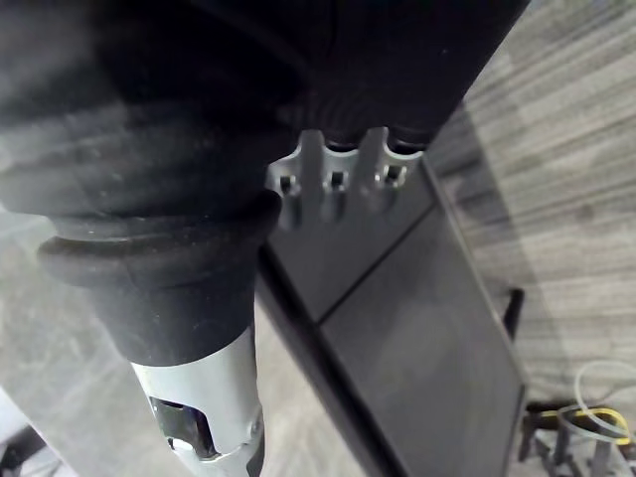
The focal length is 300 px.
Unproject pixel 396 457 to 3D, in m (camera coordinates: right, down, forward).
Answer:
(0.087, 0.209, 0.298)

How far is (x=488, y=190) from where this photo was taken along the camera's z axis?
615 millimetres

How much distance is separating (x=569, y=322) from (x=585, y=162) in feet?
1.16

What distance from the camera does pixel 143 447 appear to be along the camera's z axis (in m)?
0.18

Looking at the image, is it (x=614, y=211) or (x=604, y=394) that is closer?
(x=614, y=211)

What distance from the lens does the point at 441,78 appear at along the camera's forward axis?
7.1 centimetres

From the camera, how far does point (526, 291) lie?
66.7cm

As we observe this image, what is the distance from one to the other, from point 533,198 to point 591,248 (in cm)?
14.1

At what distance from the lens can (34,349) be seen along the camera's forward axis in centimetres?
15.5

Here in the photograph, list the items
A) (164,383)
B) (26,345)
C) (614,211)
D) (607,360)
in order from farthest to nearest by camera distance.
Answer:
(607,360) > (614,211) > (26,345) > (164,383)

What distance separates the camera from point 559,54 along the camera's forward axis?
45.4cm

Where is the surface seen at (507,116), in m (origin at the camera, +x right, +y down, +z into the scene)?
(0.357, -0.237, 0.536)

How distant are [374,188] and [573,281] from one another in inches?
26.44

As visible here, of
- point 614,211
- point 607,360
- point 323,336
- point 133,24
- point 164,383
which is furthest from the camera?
point 607,360

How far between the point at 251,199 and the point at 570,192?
0.68 meters

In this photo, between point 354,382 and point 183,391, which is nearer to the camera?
point 183,391

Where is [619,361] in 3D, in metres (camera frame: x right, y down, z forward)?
(0.666, 0.241, 0.622)

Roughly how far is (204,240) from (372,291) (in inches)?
11.26

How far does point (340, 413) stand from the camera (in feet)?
0.87

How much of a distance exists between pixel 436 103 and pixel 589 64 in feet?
1.90

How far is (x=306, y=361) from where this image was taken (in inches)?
10.06

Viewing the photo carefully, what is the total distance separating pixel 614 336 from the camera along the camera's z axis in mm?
604

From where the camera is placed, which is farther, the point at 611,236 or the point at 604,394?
the point at 604,394
